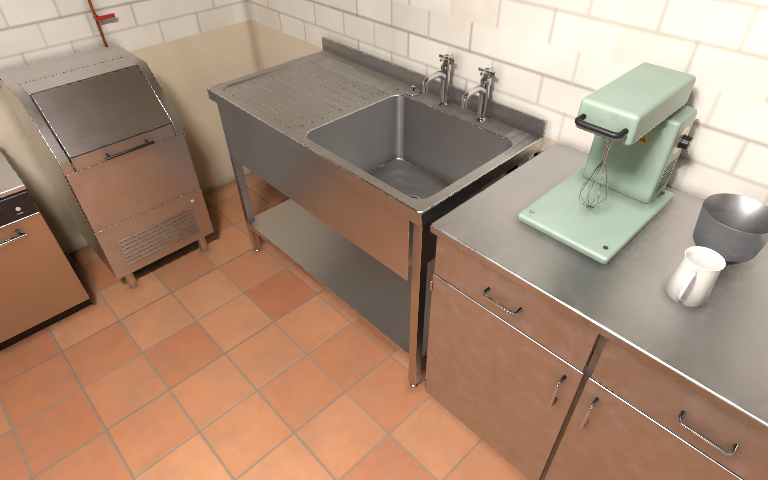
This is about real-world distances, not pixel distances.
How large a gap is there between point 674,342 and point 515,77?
3.319 ft

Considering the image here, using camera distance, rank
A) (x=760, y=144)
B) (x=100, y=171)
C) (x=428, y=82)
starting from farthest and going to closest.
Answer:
1. (x=100, y=171)
2. (x=428, y=82)
3. (x=760, y=144)

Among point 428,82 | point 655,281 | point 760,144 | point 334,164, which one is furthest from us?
point 428,82

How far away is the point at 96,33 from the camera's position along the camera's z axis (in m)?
2.249

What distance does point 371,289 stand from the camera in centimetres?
213.0

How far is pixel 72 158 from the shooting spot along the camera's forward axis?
192.0 centimetres

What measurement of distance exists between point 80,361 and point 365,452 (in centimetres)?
128.0

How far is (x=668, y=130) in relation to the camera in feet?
4.019

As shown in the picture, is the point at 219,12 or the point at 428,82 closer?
the point at 428,82

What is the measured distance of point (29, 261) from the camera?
197.8cm

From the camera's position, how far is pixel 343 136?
6.173 feet

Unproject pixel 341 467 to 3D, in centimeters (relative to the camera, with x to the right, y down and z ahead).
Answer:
(-14.9, 79.8, 174.7)

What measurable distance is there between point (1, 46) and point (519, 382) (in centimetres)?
236.8

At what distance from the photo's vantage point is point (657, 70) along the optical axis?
1.242m

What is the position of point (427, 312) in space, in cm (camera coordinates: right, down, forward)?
(17.7, 29.5, 202.8)

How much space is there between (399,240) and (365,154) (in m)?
0.603

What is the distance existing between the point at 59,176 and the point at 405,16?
1.559m

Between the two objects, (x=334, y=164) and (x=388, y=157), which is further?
(x=388, y=157)

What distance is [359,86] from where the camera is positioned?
6.742 feet

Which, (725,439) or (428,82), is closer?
(725,439)

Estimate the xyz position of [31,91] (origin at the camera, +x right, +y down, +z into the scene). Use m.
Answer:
(-1.356, -0.571, 1.916)

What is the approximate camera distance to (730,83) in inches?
48.85

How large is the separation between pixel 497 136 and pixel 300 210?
1.194 metres
